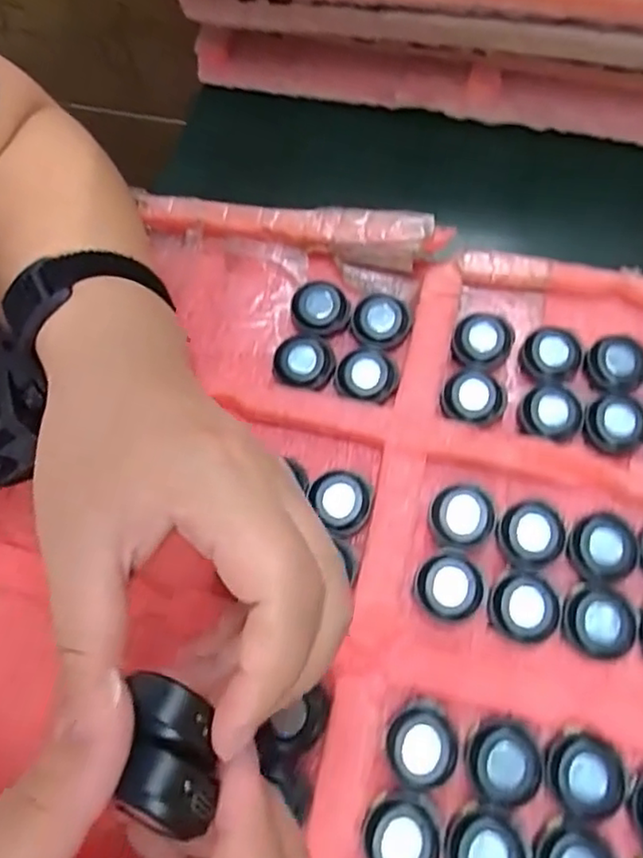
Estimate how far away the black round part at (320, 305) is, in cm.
32.5
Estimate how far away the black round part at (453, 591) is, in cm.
27.1
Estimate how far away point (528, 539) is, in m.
0.275
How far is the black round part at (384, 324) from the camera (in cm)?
32.2
